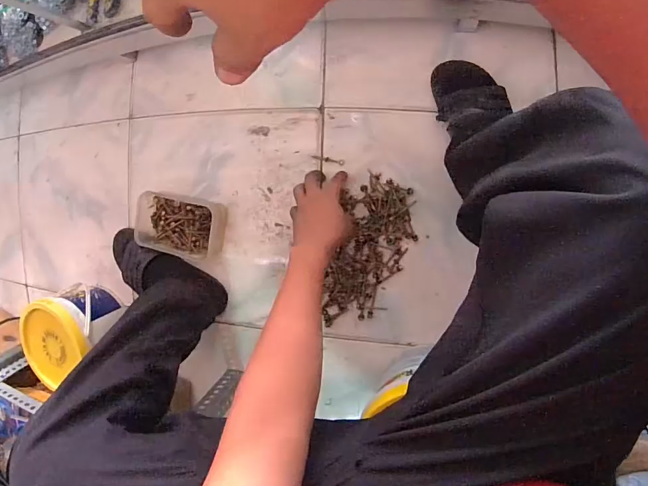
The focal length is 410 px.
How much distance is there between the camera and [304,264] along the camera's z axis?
1.670 ft

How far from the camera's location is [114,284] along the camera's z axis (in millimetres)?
794

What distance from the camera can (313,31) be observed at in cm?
65.3

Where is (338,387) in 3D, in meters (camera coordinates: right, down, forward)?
(0.027, 0.273, 0.739)

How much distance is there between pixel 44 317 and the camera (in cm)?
65.0

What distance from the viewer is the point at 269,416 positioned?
35.7 centimetres

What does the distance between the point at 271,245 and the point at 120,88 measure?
0.48 meters

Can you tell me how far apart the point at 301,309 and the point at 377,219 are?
259 millimetres

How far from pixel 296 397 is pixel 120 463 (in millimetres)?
209

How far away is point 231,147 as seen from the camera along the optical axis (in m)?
0.71

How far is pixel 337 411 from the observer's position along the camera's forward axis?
0.74 m

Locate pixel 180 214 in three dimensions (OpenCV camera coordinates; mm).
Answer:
(-255, -51, 697)

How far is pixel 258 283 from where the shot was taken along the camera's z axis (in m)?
0.74

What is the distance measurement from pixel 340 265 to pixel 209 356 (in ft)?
1.15

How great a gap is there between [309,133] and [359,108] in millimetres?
96

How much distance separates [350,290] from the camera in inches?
27.57

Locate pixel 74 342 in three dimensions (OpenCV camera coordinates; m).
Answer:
(-0.464, 0.184, 0.640)
